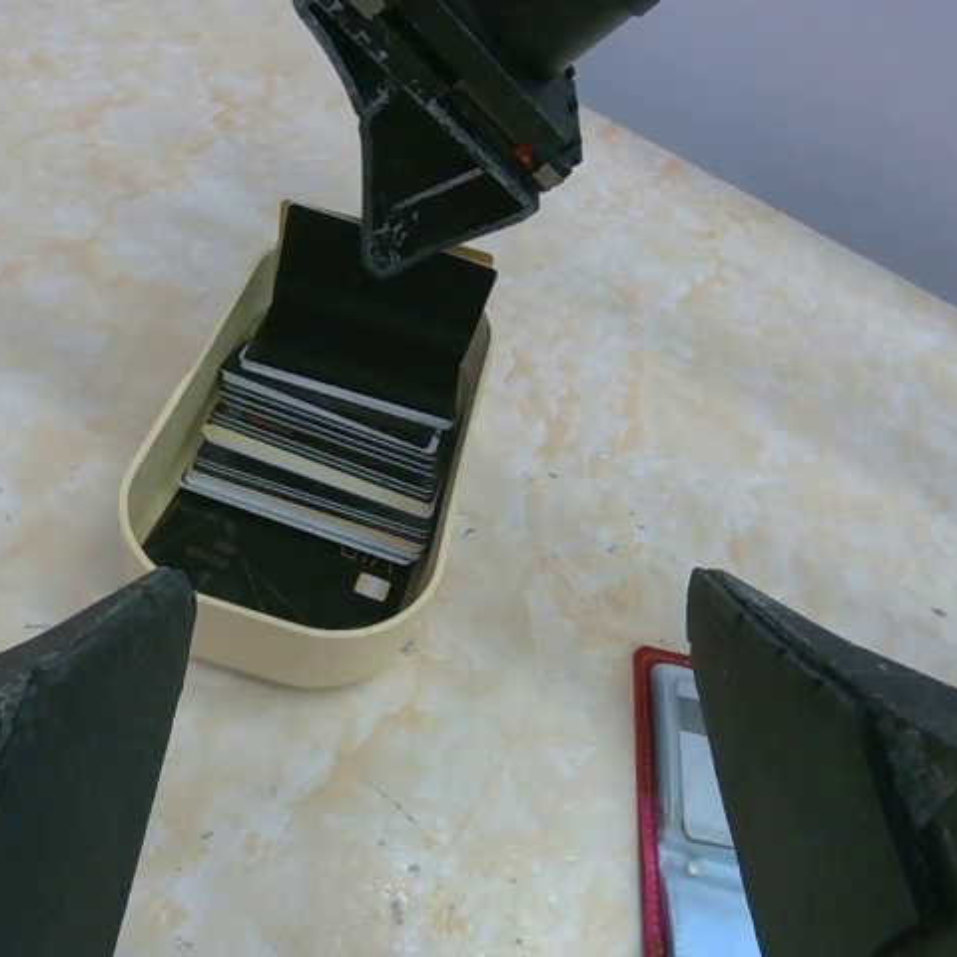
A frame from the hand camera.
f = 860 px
Question: Does the end effector need a leftward or rightward shift to align with the credit cards at (323, 471)? Answer in a sentence.
Answer: To grasp the credit cards at (323, 471), the jaws have to slide left.

Question: tcp to the tan tray at (296, 648) along the approach axis, how far
A rough figure will do. Answer in a sentence.
Answer: The forward distance from the fingertips along the gripper's axis to the tan tray at (296, 648) is 4 cm.

Question: Would the hand remain short of the credit cards at (323, 471) following a 5.4 cm forward move along its axis?
Answer: Yes.

Question: Would a move to the left bring the gripper in line with the tan tray at (296, 648)?
Answer: Yes.

